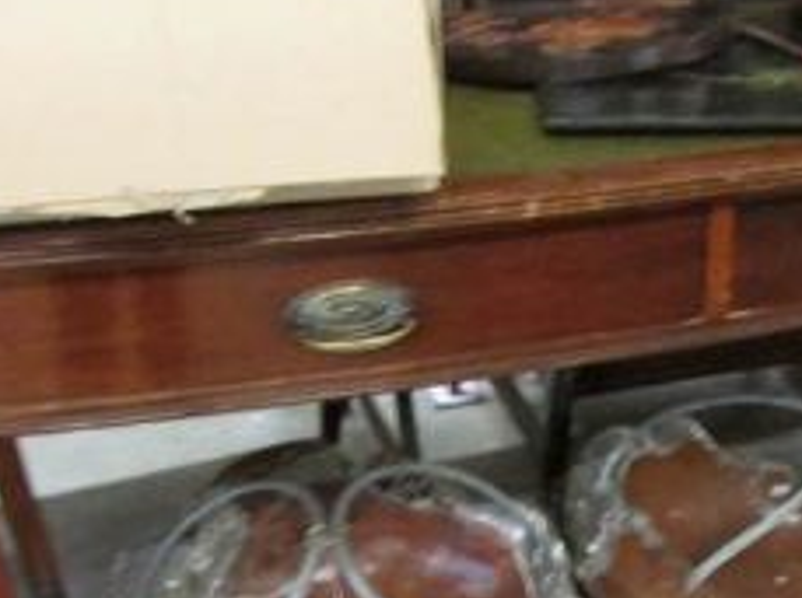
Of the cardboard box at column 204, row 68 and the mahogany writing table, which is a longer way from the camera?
mahogany writing table
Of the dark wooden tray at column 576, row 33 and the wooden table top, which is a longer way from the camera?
dark wooden tray
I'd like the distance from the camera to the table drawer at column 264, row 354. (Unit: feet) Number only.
4.1
